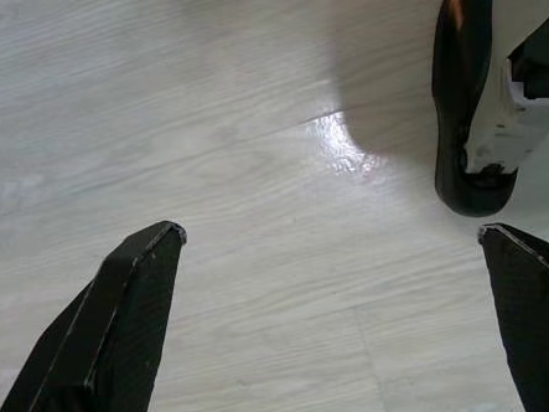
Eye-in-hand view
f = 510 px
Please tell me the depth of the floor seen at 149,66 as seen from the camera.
471 mm

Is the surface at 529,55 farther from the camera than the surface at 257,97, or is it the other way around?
The surface at 257,97

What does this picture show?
Two dark gripper fingers reach in over a pale wood-grain surface, with a rounded black object and a whitish part at the upper right.

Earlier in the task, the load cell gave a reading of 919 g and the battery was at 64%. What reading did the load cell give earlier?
919 g

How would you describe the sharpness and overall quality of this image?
It is slightly soft and low in resolution.

